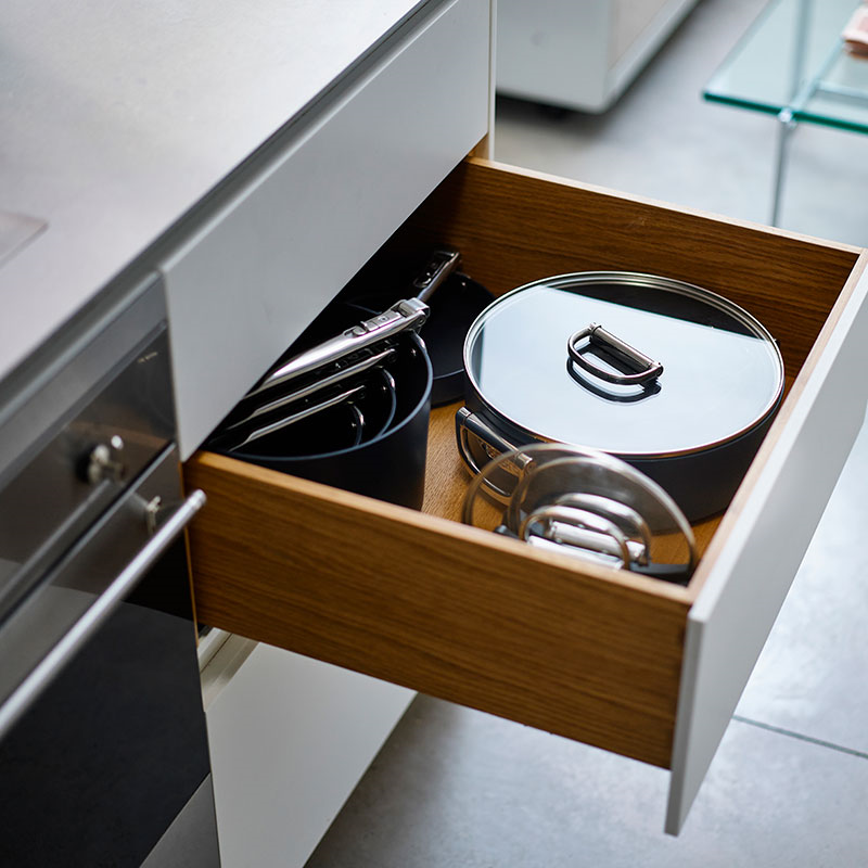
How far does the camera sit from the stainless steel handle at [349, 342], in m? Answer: Approximately 1.686 metres.
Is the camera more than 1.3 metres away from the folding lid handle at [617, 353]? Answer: yes
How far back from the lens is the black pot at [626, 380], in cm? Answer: I'd estimate 174.2 centimetres.
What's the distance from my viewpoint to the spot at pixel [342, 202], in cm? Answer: Looks like 167.1 centimetres.
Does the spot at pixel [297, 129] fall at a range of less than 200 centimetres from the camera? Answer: yes
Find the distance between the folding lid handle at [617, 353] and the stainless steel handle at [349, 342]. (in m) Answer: Looks like 0.256 metres.
